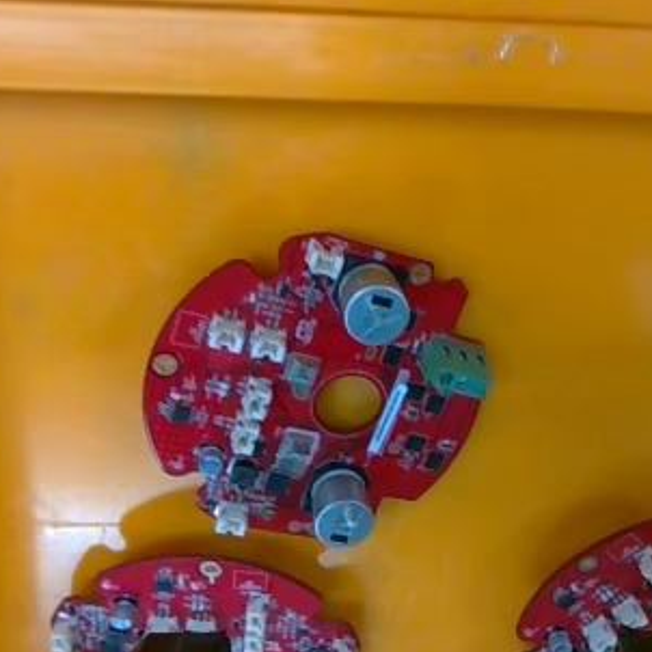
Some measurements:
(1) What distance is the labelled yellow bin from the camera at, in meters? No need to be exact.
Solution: Depth: 0.15 metres.
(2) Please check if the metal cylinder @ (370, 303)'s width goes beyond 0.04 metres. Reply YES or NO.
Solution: NO
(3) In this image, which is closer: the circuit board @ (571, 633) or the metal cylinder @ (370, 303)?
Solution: The metal cylinder is closest.
